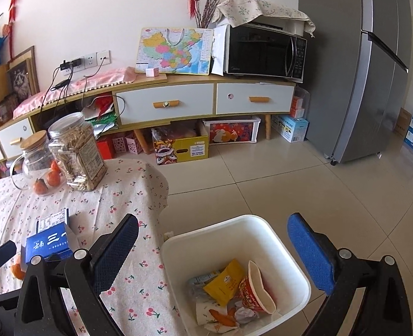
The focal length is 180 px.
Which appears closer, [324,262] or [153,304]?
[324,262]

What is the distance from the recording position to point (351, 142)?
2.592 ft

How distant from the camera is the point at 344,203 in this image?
694 millimetres

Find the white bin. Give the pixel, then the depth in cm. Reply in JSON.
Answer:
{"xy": [256, 238], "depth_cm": 37.2}

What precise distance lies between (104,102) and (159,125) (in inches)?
12.85

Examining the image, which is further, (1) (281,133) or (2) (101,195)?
(1) (281,133)

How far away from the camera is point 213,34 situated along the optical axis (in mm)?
814

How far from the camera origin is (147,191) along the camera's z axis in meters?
0.355

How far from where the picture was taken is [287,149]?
1063 millimetres

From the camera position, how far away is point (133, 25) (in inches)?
29.25

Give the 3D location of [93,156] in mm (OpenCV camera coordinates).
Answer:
(-238, -24, 335)

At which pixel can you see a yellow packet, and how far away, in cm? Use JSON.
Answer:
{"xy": [226, 279], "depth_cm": 40.1}

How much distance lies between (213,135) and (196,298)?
840 millimetres

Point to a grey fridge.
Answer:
[371, 68]

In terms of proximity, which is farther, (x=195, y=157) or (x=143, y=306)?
(x=195, y=157)

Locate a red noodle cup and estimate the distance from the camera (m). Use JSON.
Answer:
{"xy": [256, 285], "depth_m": 0.348}

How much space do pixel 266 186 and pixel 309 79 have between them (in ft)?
2.495

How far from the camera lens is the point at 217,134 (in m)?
1.040

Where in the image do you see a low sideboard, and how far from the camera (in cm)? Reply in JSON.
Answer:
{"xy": [166, 104], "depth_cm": 81.7}

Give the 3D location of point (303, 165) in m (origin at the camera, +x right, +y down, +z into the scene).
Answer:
(0.541, -0.013, 0.930)

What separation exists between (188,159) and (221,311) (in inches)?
28.35

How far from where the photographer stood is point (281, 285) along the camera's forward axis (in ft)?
1.004

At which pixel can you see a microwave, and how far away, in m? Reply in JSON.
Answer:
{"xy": [261, 53], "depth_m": 0.726}
